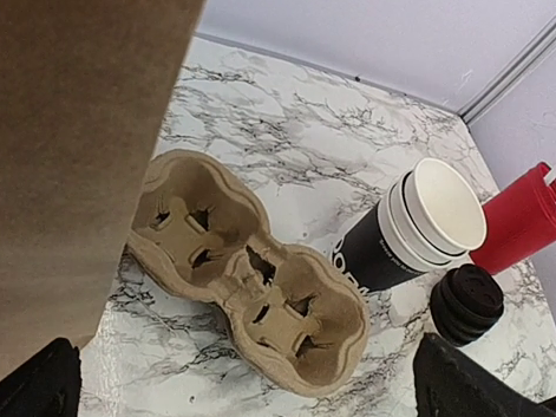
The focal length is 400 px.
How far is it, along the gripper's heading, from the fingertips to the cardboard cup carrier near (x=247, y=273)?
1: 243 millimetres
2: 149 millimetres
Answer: 2
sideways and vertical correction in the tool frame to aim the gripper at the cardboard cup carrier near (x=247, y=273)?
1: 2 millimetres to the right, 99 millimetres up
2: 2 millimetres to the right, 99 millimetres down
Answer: 2
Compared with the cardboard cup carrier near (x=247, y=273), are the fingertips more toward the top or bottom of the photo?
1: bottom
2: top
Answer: 1
